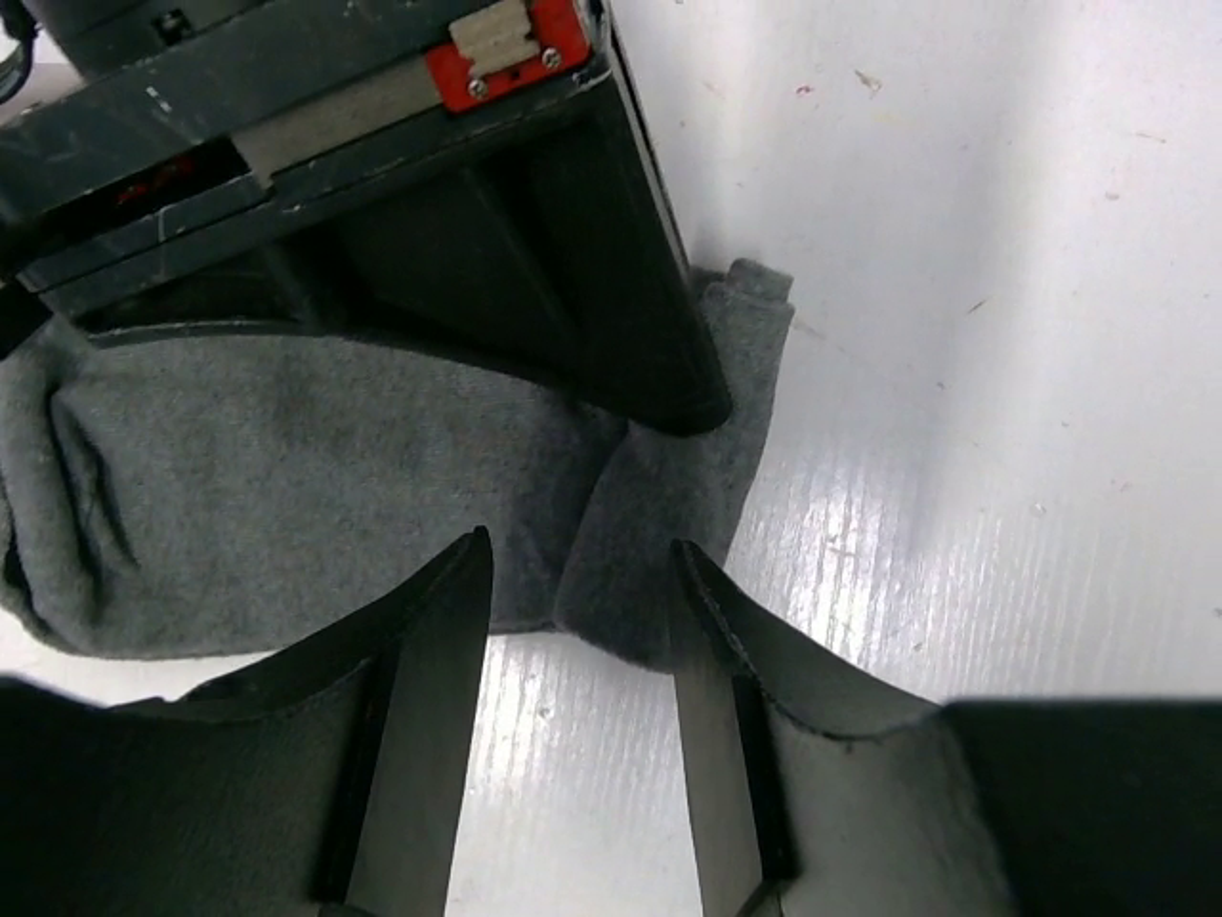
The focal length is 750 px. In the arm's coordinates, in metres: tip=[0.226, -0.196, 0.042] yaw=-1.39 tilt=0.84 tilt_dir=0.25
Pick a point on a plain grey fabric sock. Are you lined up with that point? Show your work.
Plain grey fabric sock: pixel (214, 495)
Where the gripper would land if lowered straight down: (592, 536)
Offset right in the image ≈ -0.098 m
Offset up in the image ≈ 0.008 m
Image right, in the arm's axes = (cos(yaw), sin(yaw)) = (cos(-1.39), sin(-1.39)) = (0.180, -0.984)
Image up, in the arm's axes = (-sin(yaw), cos(yaw)) = (0.984, 0.180)
Move = offset right * image right + offset up * image up = -0.098 * (0.180, -0.984) + 0.008 * (0.984, 0.180) = (-0.010, 0.098) m
Target = tip + move = (0.226, -0.196) + (-0.010, 0.098) = (0.216, -0.098) m
Length of the move = sqrt((-0.010)^2 + 0.098^2) = 0.099 m
Lined up (within 0.02 m)? 0.099 >= 0.02, so no
